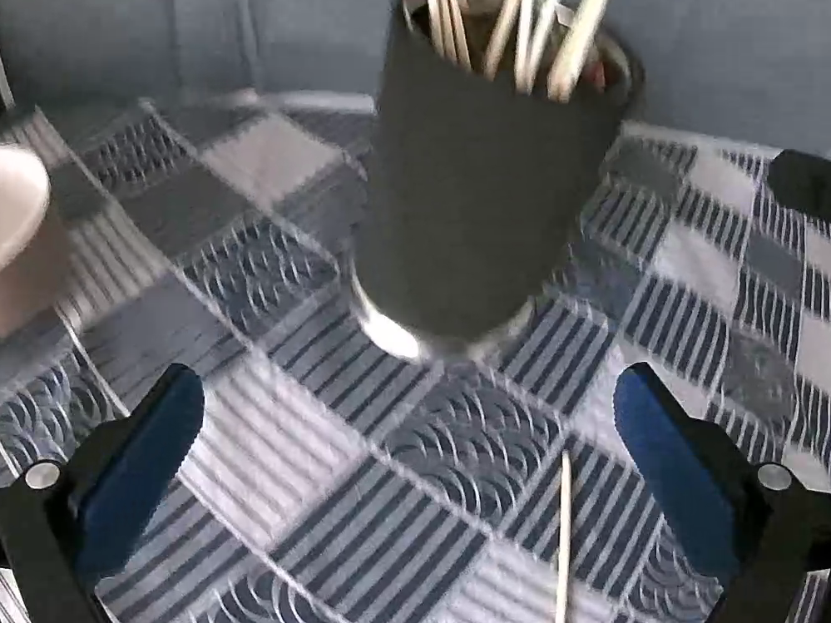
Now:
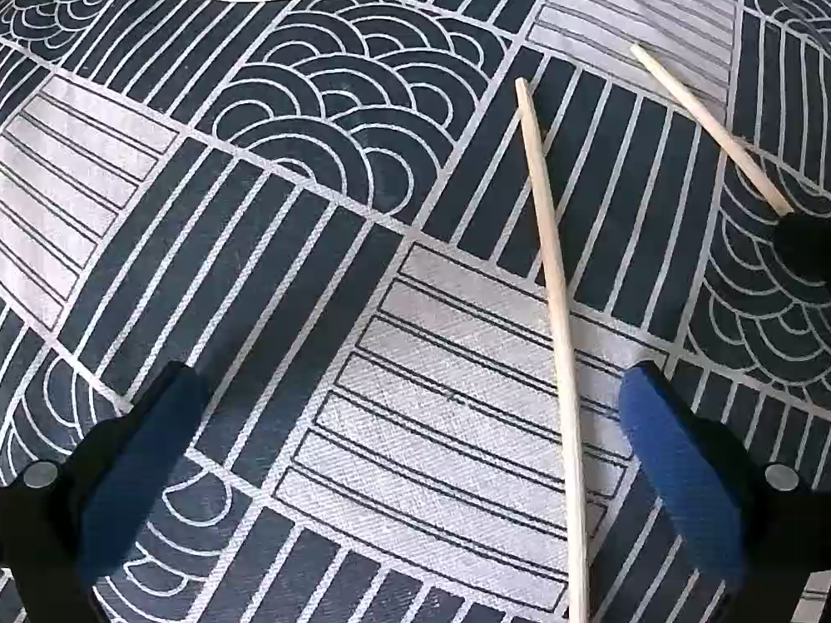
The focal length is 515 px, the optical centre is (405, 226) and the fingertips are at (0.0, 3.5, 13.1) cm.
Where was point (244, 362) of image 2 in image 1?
[399, 591]
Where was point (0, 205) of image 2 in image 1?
[214, 450]
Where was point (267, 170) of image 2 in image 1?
[418, 486]
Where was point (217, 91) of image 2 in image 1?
[390, 425]
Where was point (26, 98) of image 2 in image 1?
[232, 367]
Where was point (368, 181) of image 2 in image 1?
[476, 503]
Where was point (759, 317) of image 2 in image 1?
[667, 592]
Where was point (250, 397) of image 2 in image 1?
[397, 607]
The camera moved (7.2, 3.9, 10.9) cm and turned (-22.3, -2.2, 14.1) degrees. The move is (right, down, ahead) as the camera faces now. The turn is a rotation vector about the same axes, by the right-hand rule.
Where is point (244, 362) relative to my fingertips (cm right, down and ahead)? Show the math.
Same point in image 1: (399, 591)
Lens distortion: too large to triangulate
Estimated depth ≈ 11.7 cm
Right of the camera ≈ -3.9 cm
Down from the camera ≈ 3.3 cm
Offset = (right, down, depth) − fingertips = (-3.9, 3.3, 11.7) − (0.0, 3.5, 13.1) = (-3.9, -0.2, -1.4) cm
Would the fingertips close on that exact spot? maybe
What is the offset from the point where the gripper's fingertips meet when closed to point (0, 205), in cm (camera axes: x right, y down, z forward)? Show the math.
Same point in image 1: (214, 450)
Lens distortion: too large to triangulate
Estimated depth ≈ 13.4 cm
Right of the camera ≈ -13.7 cm
Down from the camera ≈ -0.7 cm
Offset = (right, down, depth) − fingertips = (-13.7, -0.7, 13.4) − (0.0, 3.5, 13.1) = (-13.7, -4.2, 0.3) cm
Would the fingertips close on that exact spot? no
